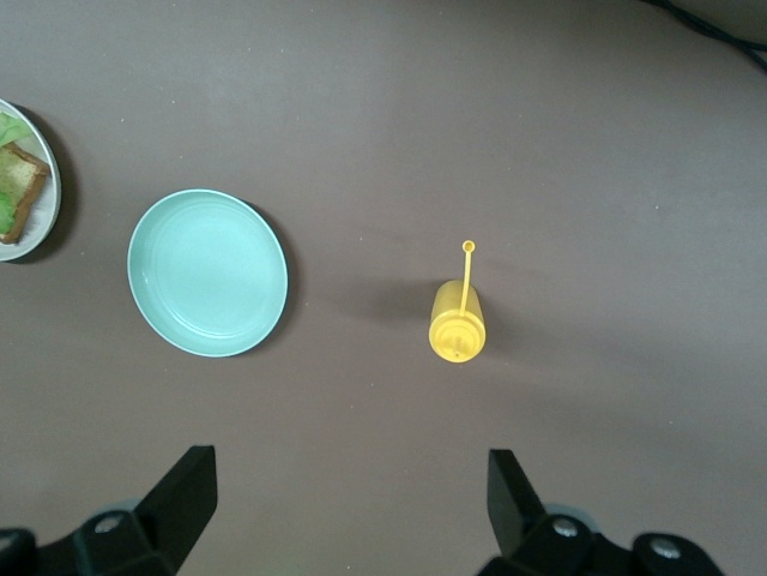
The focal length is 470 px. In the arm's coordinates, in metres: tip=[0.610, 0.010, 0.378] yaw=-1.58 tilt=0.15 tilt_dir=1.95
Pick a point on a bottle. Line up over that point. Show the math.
Bottle: pixel (459, 324)
Where the gripper would land: (420, 285)
Gap right in the image ≈ 0.041 m
Gap up in the image ≈ -0.007 m
Image right, in the arm's axes = (cos(yaw), sin(yaw)) = (cos(-1.58), sin(-1.58)) = (-0.009, -1.000)
Image up, in the arm's axes = (-sin(yaw), cos(yaw)) = (1.000, -0.009)
Move = gap right × image right + gap up × image up = 0.041 × (-0.009, -1.000) + (-0.007) × (1.000, -0.009) = (-0.007, -0.041) m
Target = tip + move = (0.610, 0.010) + (-0.007, -0.041) = (0.603, -0.031) m
Distance to move = √((-0.007)² + (-0.041)²) = 0.042 m
Lined up before moving (within 0.02 m)? 0.042 ≥ 0.02, so no
